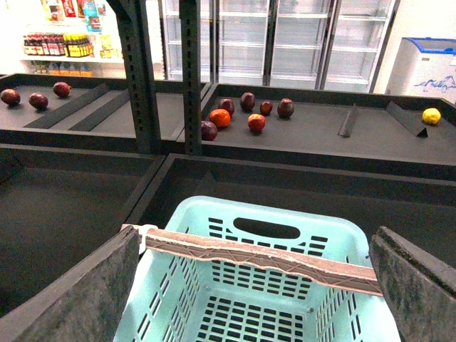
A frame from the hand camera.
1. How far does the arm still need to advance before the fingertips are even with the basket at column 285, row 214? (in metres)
0.268 metres more.
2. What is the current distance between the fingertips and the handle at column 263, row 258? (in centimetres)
About 16.9 centimetres straight-line.
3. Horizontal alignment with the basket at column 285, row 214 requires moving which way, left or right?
Going by the photo, right.
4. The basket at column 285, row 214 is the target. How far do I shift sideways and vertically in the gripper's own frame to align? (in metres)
Move the gripper 0.080 metres to the right and 0.201 metres down.
